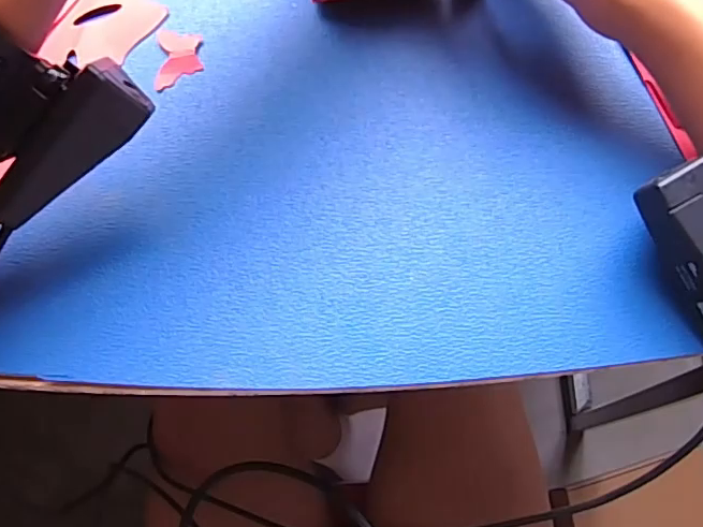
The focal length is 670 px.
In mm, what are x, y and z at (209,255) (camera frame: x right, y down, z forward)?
(-57, -3, 262)

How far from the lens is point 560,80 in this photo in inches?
11.62

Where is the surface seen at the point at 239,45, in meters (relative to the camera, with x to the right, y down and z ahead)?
(-0.053, -0.101, 0.296)

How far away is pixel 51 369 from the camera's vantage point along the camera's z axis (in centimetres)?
24.6

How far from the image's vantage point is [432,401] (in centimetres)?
56.7

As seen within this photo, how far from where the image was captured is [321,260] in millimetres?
263

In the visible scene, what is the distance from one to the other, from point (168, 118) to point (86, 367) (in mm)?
114

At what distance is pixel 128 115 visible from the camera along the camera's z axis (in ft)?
0.721

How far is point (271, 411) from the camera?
1.956 ft

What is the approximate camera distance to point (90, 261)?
0.259 meters

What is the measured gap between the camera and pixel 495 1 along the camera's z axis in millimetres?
309

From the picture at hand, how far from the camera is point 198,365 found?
9.76 inches

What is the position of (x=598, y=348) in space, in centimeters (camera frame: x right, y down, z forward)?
(9.9, 3.6, 25.2)
